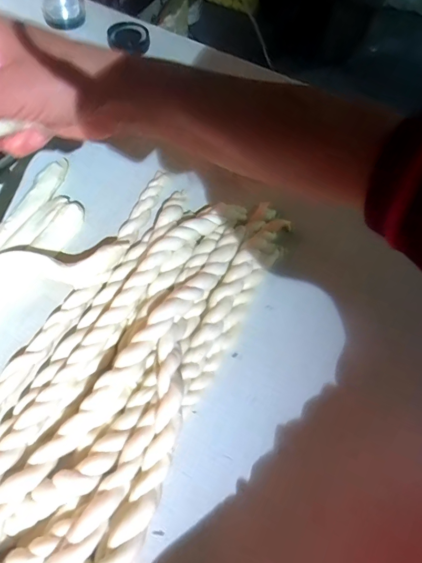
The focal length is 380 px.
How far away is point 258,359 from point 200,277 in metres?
0.098

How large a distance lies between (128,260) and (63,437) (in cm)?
17.6

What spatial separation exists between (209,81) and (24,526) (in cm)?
33.1

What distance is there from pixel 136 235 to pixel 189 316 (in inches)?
4.59

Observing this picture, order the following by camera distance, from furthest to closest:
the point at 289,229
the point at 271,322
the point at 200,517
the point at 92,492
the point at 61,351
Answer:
the point at 289,229, the point at 271,322, the point at 61,351, the point at 200,517, the point at 92,492

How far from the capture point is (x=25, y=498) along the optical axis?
27.9cm

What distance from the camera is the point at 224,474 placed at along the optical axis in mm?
324

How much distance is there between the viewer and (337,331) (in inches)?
15.59

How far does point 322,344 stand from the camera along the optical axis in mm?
390

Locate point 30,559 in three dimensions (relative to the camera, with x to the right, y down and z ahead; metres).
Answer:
(-0.116, 0.180, 0.257)

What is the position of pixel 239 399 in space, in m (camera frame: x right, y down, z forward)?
(0.026, 0.106, 0.351)

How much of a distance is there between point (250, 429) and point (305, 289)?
0.154 meters

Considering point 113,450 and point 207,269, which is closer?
point 113,450

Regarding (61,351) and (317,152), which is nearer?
(317,152)

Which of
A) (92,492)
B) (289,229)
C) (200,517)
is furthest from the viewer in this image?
(289,229)

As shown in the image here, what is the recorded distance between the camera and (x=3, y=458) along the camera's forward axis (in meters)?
0.291

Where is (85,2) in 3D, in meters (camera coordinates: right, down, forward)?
(-0.217, -0.484, 0.655)

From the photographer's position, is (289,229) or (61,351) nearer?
(61,351)

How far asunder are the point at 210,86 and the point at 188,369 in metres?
0.222

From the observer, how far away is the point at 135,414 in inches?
12.28

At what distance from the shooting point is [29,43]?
202 millimetres

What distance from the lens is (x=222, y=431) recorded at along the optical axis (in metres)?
0.337

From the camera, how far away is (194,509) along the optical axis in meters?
0.313
